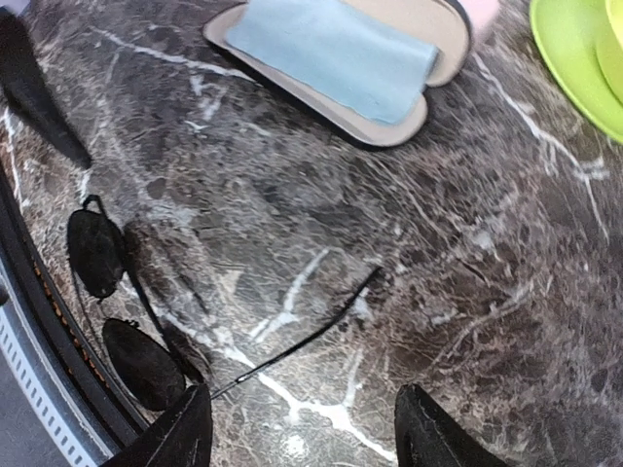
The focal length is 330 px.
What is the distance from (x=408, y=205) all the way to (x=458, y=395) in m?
0.116

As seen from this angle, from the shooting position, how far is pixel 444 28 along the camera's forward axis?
5.36 inches

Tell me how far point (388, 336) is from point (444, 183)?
9.3cm

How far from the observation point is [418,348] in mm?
173

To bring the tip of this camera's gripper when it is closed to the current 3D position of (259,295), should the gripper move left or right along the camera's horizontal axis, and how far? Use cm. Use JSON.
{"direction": "left", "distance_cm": 2.6}

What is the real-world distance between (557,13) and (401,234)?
0.223 metres

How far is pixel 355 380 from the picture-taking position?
0.580 ft

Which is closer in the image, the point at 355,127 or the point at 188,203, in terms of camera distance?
the point at 355,127

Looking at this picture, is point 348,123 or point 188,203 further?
point 188,203

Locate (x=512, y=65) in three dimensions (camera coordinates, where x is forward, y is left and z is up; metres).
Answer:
(0.178, -0.144, 0.116)

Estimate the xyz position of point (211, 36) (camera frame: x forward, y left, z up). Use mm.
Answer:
(190, 60, 132)

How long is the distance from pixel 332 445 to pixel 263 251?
0.414 feet

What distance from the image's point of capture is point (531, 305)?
162mm

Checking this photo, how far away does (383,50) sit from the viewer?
0.167 metres

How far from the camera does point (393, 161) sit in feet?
0.614

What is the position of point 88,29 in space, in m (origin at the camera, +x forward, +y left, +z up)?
(0.262, 0.232, 0.221)

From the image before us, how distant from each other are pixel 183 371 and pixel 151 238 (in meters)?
0.091

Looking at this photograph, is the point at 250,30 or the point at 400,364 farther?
the point at 250,30

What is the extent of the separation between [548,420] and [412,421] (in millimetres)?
159

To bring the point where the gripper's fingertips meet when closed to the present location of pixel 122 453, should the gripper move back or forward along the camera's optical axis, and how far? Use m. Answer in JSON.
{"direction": "back", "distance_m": 0.039}

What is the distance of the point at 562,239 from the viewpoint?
0.530 ft

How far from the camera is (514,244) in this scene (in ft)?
0.551

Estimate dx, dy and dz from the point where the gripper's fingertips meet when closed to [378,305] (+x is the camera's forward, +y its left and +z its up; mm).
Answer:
(86, -42, 13)

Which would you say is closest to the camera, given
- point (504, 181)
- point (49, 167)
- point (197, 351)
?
point (504, 181)

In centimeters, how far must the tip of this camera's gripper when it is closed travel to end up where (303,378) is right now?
9.5

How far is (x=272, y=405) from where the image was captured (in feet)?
0.603

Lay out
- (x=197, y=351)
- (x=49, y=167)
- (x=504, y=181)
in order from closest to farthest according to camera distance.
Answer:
(x=504, y=181)
(x=197, y=351)
(x=49, y=167)
